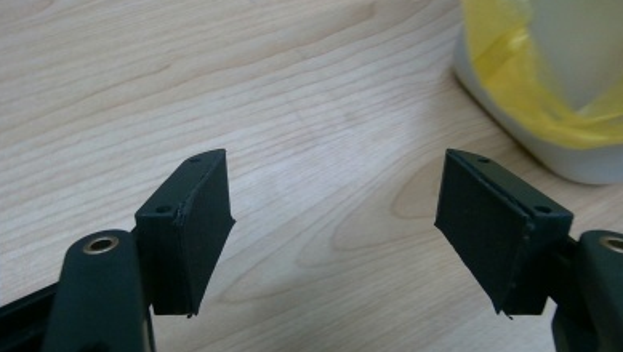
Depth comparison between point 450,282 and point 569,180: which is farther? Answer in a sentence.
Looking at point 450,282 and point 569,180, the one further back is point 569,180.
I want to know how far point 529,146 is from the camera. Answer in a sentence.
In this image, the depth of point 529,146 is roughly 16.1 cm.
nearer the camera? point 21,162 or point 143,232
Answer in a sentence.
Of point 21,162 and point 143,232, the lower depth value goes to point 143,232.
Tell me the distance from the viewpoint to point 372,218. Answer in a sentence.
The estimated depth of point 372,218 from the camera is 14.6 cm.
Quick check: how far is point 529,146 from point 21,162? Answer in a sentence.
The 3D distance between point 529,146 and point 21,162 comes to 23.2 cm.
